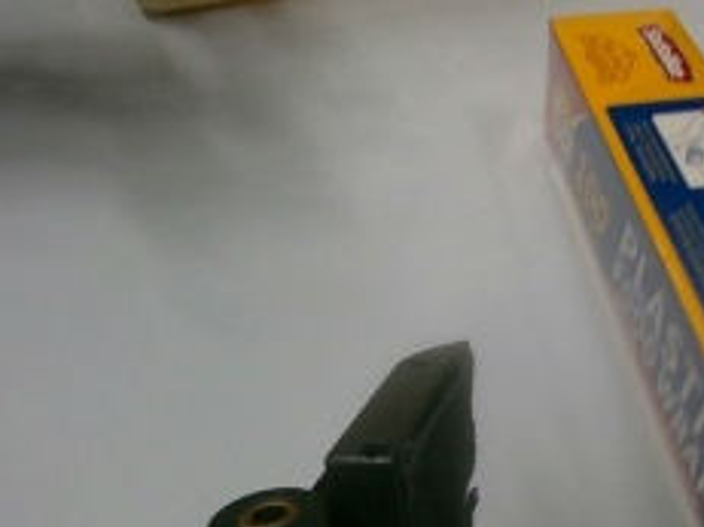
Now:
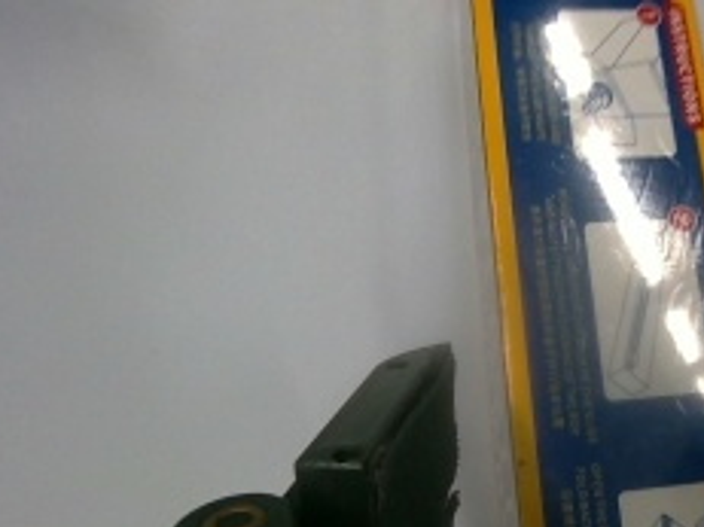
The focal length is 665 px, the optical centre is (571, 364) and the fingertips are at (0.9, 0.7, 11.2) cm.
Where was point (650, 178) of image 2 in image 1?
out of view
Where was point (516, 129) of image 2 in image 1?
[645, 177]
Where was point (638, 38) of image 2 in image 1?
out of view
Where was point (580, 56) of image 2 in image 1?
[675, 136]
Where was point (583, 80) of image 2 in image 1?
[681, 148]
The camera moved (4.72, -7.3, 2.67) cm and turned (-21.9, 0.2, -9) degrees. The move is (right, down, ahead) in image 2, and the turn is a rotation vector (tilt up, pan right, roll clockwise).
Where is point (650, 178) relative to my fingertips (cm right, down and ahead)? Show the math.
In image 1: out of view, so can't triangulate
Depth ≈ 13.8 cm
Right of the camera = (x − centre x) × depth / focal length = (650 − 571) × 13.8 / 665 = 1.6 cm
Down from the camera = (y − centre y) × depth / focal length = (178 − 364) × 13.8 / 665 = -3.9 cm
Offset = (right, down, depth) − fingertips = (1.6, -3.9, 13.8) − (0.9, 0.7, 11.2) = (0.7, -4.6, 2.6) cm
Is that point where the fingertips would close? no
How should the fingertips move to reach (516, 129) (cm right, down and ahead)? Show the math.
In image 1: (645, 177)
Lens distortion: small
Corrected for the turn = (645, 177) rotated by (21.9, -0.2, 9) degrees = (715, -128)
Shift in y = -128 − 129 = -257 px
Pixels from centre = -128 − 364 = -492 px
Depth = (focal length × move down − pixels from centre × move ahead) / shift = (665 × (-7.3) − (-492) × 2.67) / (-257) = (-4854.5 − (-1313.64)) / (-257) = -3540.86 / (-257) = 13.8 cm
Right of the camera = (x − centre x) × depth / focal length = (516 − 571) × 13.8 / 665 = -1.1 cm
Down from the camera = (y − centre y) × depth / focal length = (129 − 364) × 13.8 / 665 = -4.9 cm
Offset = (right, down, depth) − fingertips = (-1.1, -4.9, 13.8) − (0.9, 0.7, 11.2) = (-2.0, -5.6, 2.6) cm
Is that point where the fingertips would close? no
